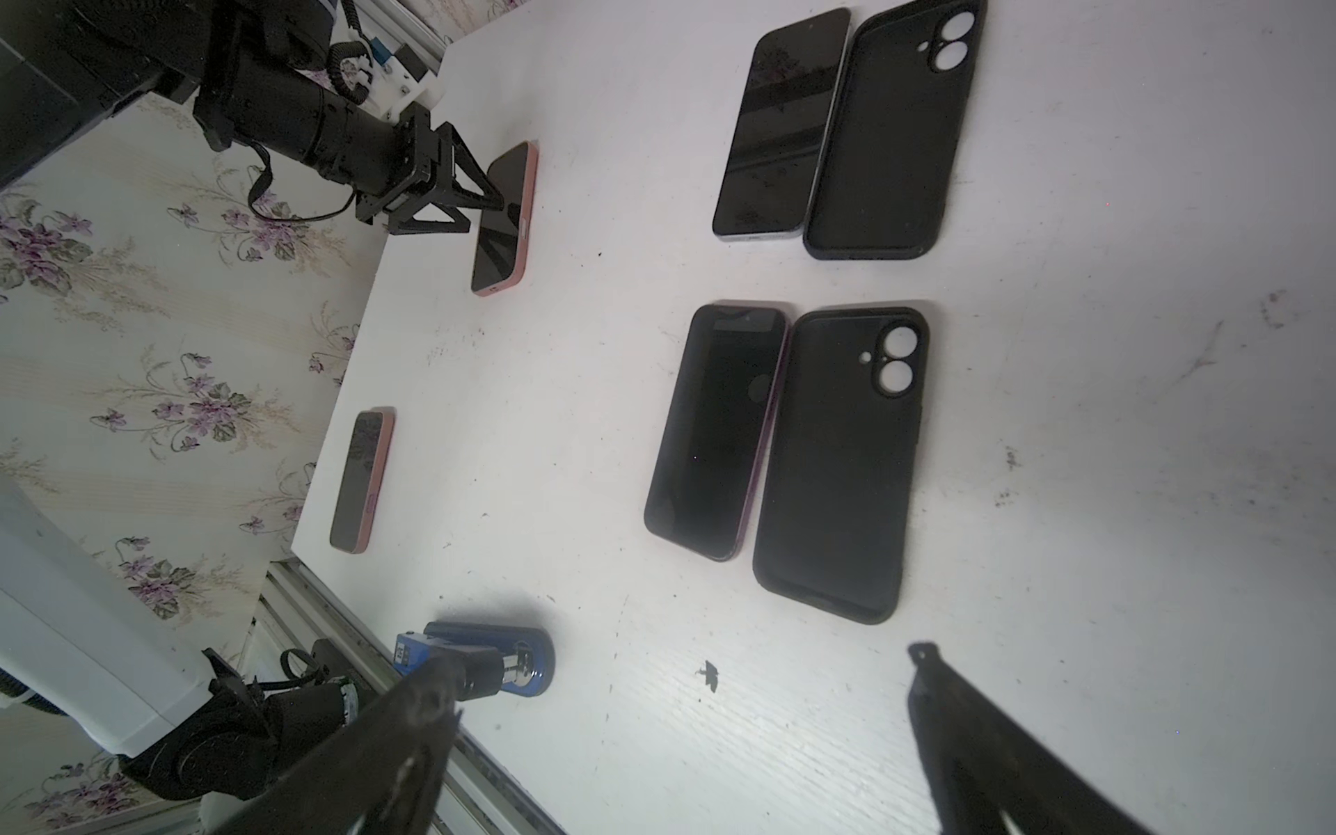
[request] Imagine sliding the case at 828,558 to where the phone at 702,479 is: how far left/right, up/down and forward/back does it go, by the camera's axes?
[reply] 6 centimeters to the left, then 3 centimeters up, then 5 centimeters forward
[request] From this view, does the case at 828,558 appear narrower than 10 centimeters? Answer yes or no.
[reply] yes
